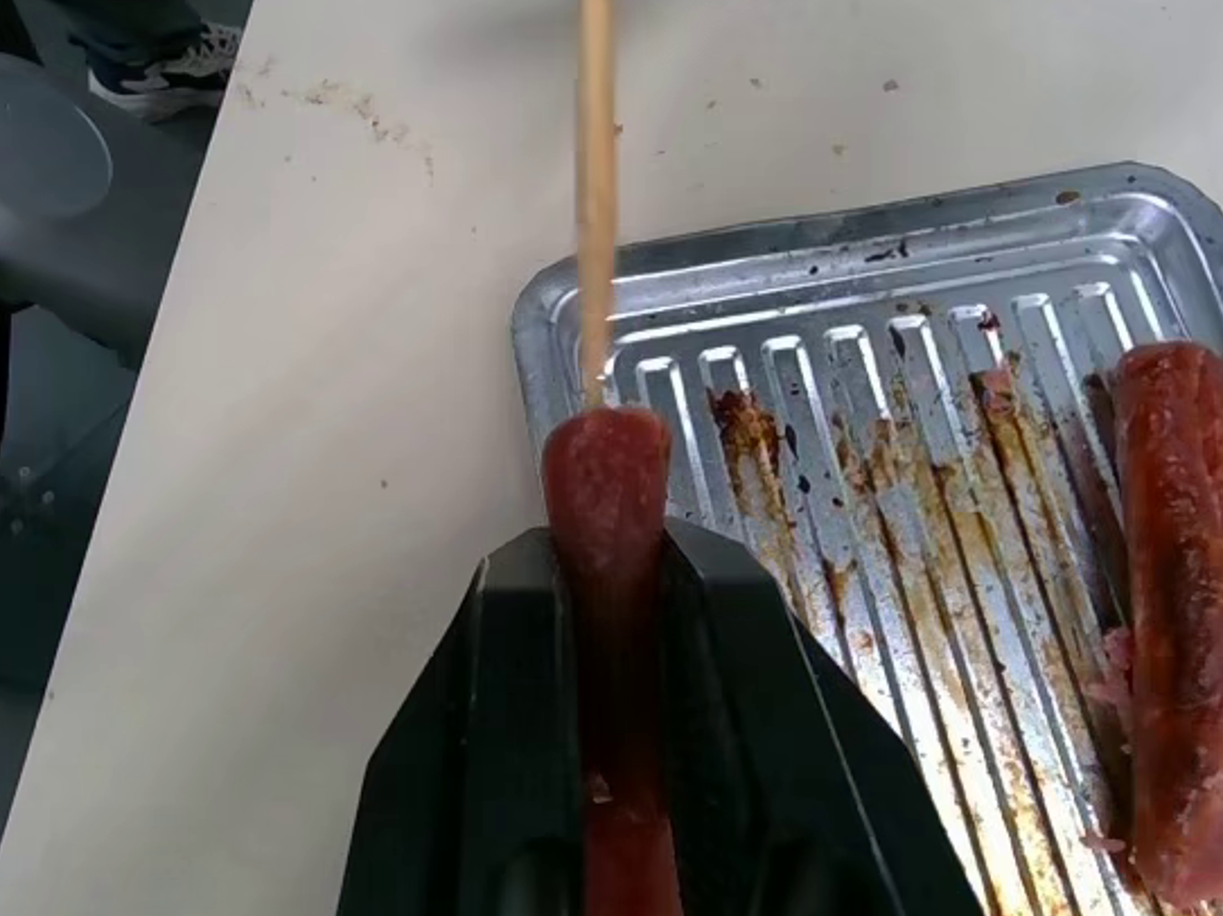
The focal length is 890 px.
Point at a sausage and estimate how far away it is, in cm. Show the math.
Position in the image: (1201, 745)
Endpoints: (1183, 341), (1209, 898)
Size in pixels = √((1209 − 1183)² + (898 − 341)²) = 558 px
Physical size ≈ 9.5 cm
Depth = focal length × physical size ÷ size in pixels = 890 × 9.5 ÷ 558 = 15.2 cm
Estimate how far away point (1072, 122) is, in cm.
19.5
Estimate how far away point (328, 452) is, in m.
0.17
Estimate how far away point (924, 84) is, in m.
0.20
